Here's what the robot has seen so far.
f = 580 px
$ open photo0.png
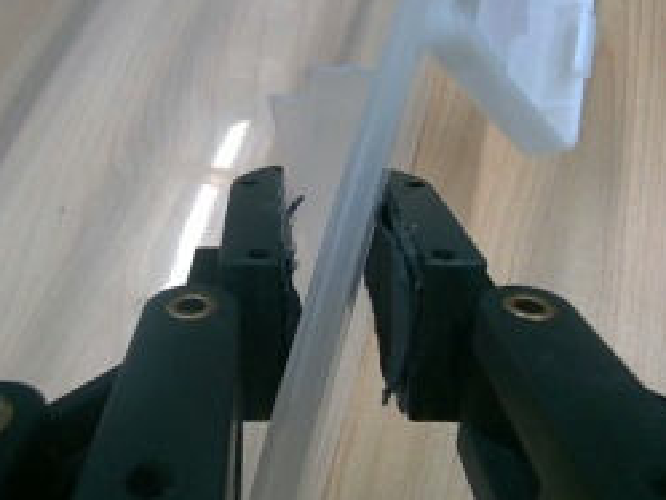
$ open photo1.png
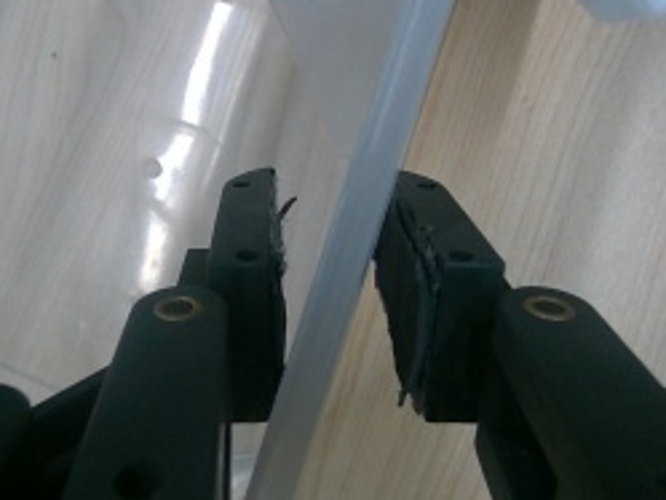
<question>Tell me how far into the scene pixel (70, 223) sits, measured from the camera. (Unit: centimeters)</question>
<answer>17.4</answer>
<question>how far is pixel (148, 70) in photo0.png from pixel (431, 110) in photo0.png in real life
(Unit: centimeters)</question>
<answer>11.5</answer>
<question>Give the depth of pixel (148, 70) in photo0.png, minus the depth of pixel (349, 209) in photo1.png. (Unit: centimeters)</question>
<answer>14.2</answer>
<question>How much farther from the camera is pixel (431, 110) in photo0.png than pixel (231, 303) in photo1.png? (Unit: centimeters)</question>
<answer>13.1</answer>
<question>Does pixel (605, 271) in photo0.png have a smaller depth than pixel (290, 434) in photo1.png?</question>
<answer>no</answer>
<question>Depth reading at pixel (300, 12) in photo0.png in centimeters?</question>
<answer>24.0</answer>
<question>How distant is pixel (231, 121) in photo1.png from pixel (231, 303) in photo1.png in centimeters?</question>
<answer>10.2</answer>
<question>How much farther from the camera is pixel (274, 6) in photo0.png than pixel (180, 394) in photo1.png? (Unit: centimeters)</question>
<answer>18.1</answer>
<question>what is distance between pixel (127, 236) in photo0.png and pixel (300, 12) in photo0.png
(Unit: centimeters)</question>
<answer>12.0</answer>
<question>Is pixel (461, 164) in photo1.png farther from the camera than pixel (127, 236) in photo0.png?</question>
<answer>no</answer>
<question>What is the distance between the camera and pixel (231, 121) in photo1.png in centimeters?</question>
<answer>17.1</answer>
